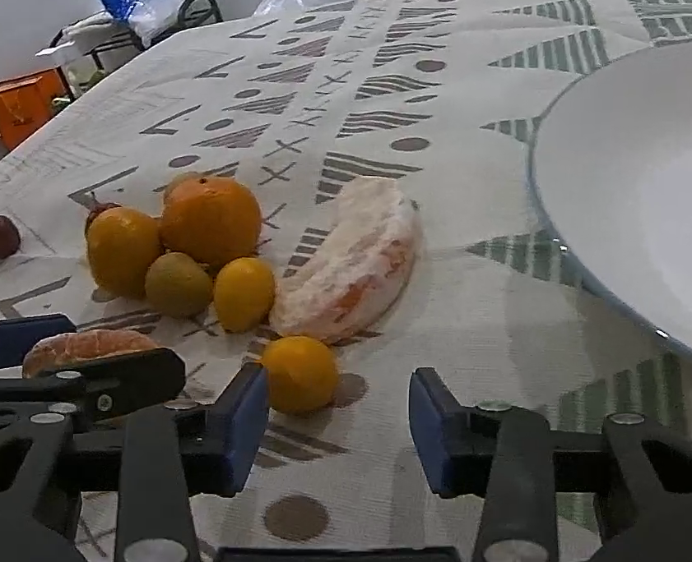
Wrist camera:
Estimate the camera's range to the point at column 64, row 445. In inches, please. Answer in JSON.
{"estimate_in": 3.2}
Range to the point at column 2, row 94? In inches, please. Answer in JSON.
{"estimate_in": 86.0}
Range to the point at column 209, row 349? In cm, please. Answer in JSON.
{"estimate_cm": 22.5}
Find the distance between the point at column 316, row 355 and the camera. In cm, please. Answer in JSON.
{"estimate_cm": 18.5}
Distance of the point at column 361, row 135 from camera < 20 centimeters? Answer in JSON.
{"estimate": false}
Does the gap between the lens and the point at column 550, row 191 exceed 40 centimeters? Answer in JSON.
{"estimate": false}
